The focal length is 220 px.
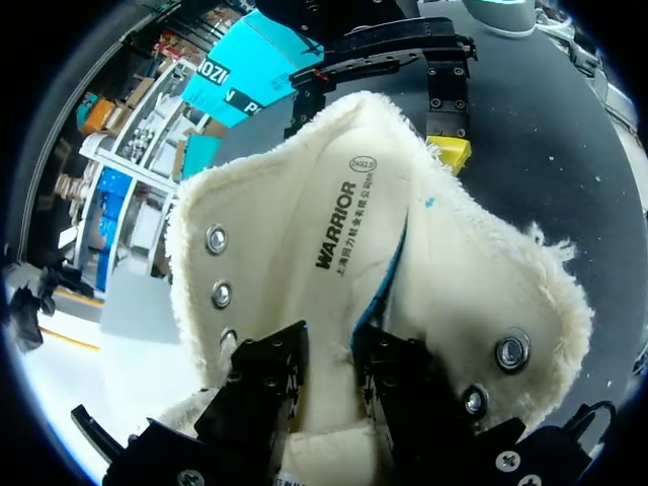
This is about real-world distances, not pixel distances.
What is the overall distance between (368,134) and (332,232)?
63 millimetres

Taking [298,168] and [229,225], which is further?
[298,168]

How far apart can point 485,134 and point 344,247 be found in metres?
0.121

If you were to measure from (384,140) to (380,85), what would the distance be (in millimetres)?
116

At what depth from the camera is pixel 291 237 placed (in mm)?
120

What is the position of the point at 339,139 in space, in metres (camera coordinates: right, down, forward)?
(0.006, -0.067, 0.119)

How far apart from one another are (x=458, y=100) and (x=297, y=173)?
3.96 inches

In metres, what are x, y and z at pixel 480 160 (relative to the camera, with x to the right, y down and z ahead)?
(0.092, -0.054, 0.098)

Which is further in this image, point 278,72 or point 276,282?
point 278,72

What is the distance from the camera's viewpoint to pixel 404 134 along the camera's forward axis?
96mm

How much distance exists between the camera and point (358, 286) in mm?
105

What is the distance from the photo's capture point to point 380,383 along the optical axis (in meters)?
0.063

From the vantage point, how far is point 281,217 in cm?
11.7

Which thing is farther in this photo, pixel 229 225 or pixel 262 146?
pixel 262 146

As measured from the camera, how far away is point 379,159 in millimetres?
109

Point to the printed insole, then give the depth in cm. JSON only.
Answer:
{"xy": [334, 224], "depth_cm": 11.3}

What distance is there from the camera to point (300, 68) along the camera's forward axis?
0.730 ft

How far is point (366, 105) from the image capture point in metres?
0.107
